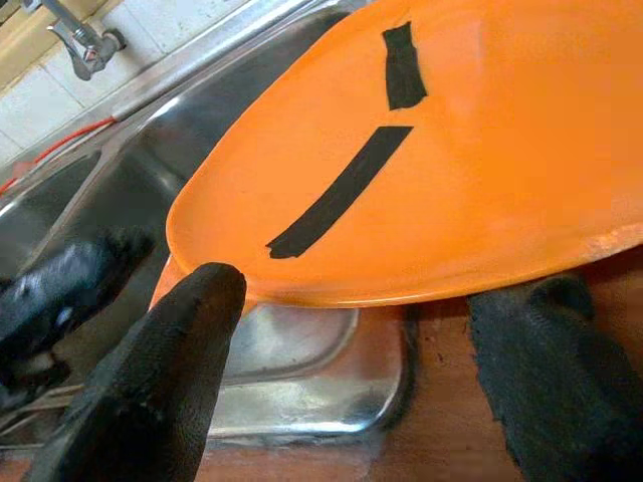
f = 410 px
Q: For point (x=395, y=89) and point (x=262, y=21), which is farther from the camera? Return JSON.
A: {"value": "point (x=262, y=21)"}
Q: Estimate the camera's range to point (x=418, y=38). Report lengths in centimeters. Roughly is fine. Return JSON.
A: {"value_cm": 21}
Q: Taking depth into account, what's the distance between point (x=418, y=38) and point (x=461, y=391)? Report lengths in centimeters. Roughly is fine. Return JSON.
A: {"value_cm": 18}
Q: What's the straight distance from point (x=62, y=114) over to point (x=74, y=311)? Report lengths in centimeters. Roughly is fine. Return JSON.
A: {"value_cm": 63}
